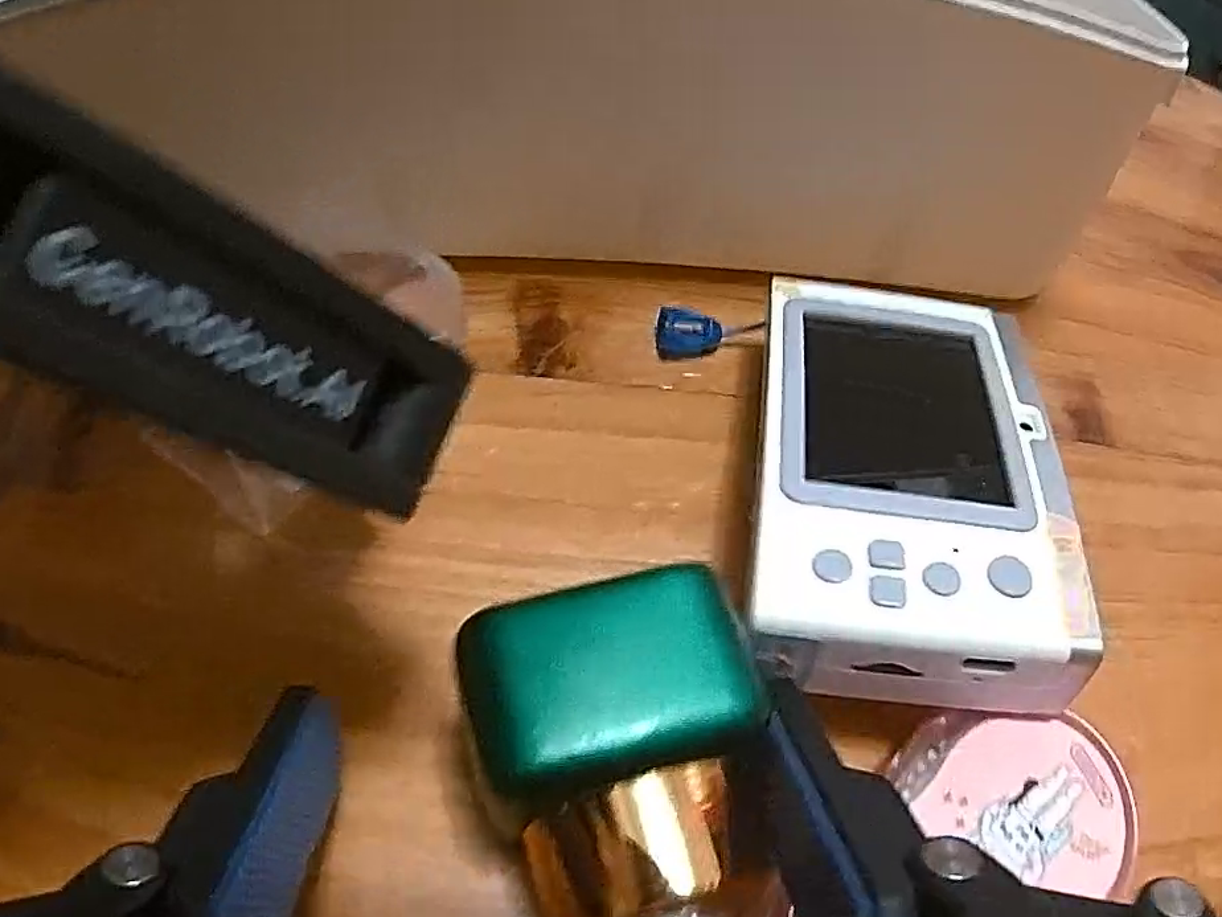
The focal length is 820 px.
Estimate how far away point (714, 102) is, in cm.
15.1
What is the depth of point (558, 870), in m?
0.10
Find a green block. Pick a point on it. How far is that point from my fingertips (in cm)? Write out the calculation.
Where the fingertips would meet: at (550, 713), depth ≈ 12.9 cm
Green block: at (601, 684), depth ≈ 9.6 cm
Ahead = object depth - fingertip depth = 9.6 - 12.9 = -3.3 cm
Right of the fingertips ≈ 0.6 cm
Down from the fingertips ≈ -1.3 cm
Total distance = √(ahead² + right² + down²) = √((-3.3)² + 0.6² + (-1.3)²) = 3.6 cm
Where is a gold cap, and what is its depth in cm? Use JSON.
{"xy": [646, 846], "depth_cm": 9.1}
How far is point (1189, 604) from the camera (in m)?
0.13
